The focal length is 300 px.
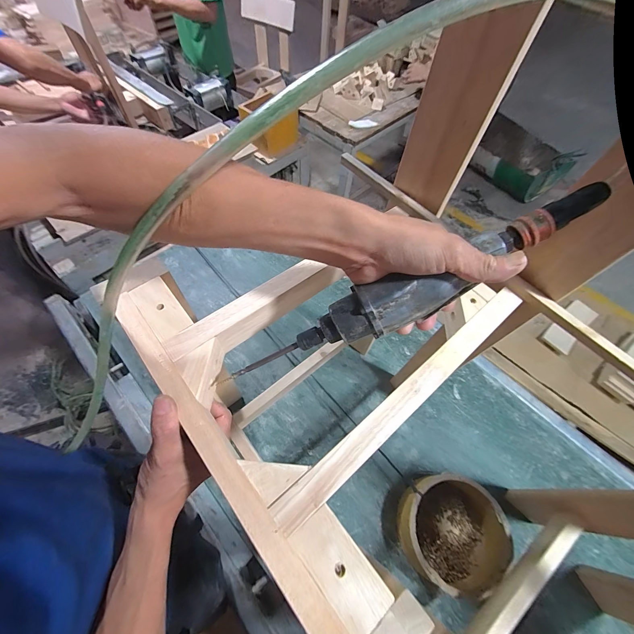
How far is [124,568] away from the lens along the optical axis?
27.9 centimetres

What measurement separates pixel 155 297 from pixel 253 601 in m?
0.705

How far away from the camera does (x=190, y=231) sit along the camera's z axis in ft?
0.794

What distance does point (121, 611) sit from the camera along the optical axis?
0.267 m

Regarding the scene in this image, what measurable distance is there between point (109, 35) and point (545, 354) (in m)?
2.916

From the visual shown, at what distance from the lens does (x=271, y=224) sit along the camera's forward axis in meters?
0.241

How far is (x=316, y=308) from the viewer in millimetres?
1006

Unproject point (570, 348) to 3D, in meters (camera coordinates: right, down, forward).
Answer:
(1.261, 0.155, 1.487)

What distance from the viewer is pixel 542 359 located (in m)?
1.506

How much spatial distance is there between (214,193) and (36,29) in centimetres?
235.3

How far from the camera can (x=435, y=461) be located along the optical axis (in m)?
0.784

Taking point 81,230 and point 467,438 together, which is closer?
point 467,438

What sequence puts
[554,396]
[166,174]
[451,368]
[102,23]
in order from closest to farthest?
1. [166,174]
2. [451,368]
3. [554,396]
4. [102,23]

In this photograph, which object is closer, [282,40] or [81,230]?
[81,230]

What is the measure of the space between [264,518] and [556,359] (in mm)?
1793

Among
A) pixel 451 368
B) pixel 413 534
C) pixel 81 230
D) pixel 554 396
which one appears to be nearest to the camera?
pixel 451 368

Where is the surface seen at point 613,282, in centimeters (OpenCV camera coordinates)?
(198.0, -23.0, 199.9)

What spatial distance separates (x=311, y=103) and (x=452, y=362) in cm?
156.0

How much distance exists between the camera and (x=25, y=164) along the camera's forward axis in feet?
0.653

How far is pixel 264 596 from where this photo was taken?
65.3 centimetres

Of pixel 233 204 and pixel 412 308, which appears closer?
pixel 233 204

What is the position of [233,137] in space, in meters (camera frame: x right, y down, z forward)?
(-0.054, -0.116, 0.193)

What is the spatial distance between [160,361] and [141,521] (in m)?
0.150
